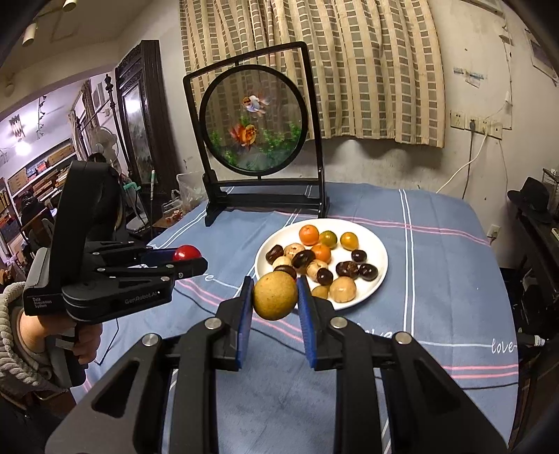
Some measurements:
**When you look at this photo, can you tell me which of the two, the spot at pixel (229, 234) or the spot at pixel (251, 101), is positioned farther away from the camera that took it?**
The spot at pixel (229, 234)

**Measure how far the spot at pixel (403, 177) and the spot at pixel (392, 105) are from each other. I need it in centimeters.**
39.3 cm

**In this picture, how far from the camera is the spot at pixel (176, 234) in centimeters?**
60.1 cm

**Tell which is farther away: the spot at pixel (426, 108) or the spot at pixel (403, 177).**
The spot at pixel (403, 177)

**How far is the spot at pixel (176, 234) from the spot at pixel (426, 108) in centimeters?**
109.7 cm

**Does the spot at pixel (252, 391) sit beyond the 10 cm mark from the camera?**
Yes

